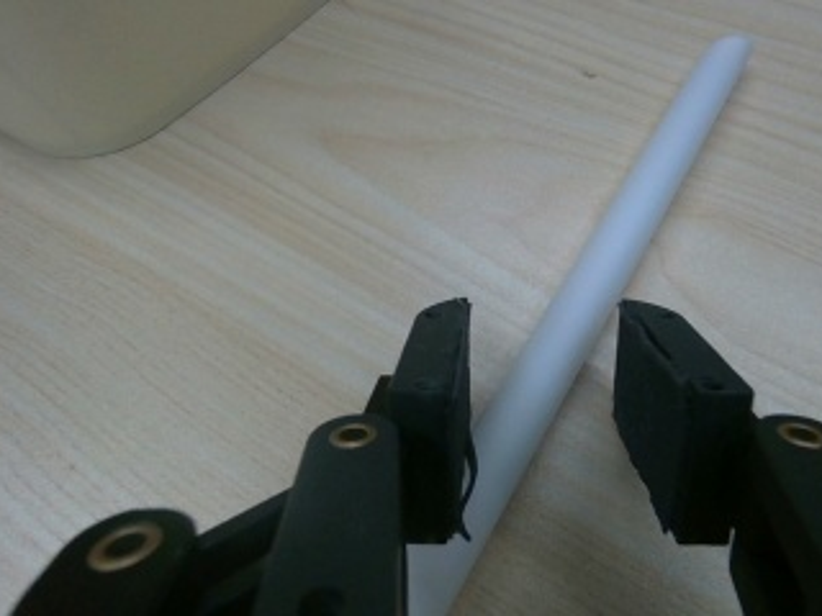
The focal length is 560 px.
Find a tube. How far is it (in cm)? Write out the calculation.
Position in the image: (633, 219)
Edges: (544, 308), (598, 337)
Size in pixels = √((598 − 544)² + (337 − 308)²) = 61 px
True size ≈ 1.3 cm
Depth = focal length × true size ÷ size in pixels = 560 × 1.3 ÷ 61 = 11.9 cm
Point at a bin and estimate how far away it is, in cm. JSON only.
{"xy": [93, 65], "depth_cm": 12.9}
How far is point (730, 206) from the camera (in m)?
0.135
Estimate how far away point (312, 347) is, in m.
0.119
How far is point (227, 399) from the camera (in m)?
0.113
